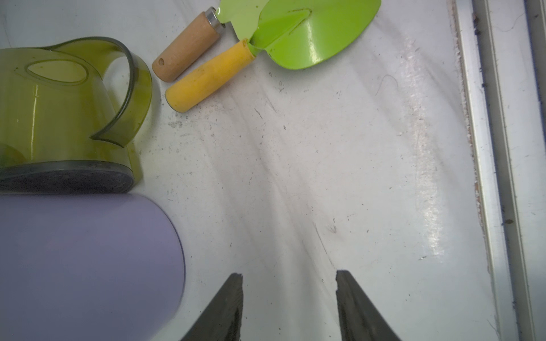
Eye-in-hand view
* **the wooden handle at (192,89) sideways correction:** 82 mm left
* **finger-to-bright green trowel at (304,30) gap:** 166 mm
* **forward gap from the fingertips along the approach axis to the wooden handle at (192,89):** 127 mm
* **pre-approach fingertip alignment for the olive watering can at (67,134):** 179 mm left, 42 mm up
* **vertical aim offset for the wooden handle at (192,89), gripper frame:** 72 mm up
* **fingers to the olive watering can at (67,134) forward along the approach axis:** 94 mm
